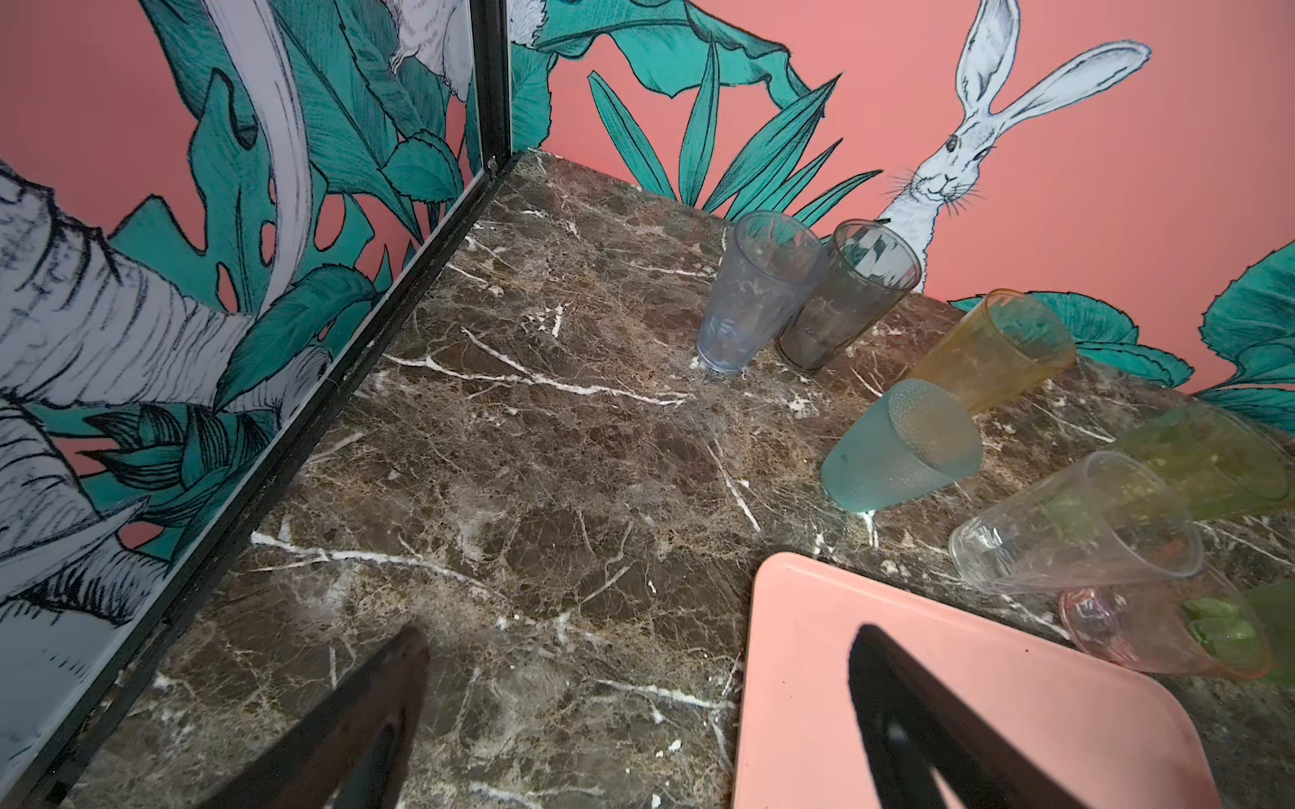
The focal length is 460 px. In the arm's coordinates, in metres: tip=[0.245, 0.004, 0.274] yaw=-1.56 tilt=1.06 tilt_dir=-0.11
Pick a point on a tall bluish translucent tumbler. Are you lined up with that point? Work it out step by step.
Tall bluish translucent tumbler: at (753, 296)
Going straight down, the gripper lands at: (547, 695)
Gap right in the picture ≈ 0.139 m
Gap up in the picture ≈ 0.262 m
Picture right, in the arm's axes = (cos(yaw), sin(yaw)) = (cos(-1.56), sin(-1.56)) = (0.011, -1.000)
Picture up, in the arm's axes = (-sin(yaw), cos(yaw)) = (1.000, 0.011)
Move = gap right * picture right + gap up * picture up = 0.139 * (0.011, -1.000) + 0.262 * (1.000, 0.011) = (0.264, -0.136) m
New position = tip + move = (0.245, 0.004) + (0.264, -0.136) = (0.509, -0.132) m
Distance to move = sqrt(0.264^2 + (-0.136)^2) = 0.297 m
Lined up (within 0.02 m)? 0.297 >= 0.02, so no
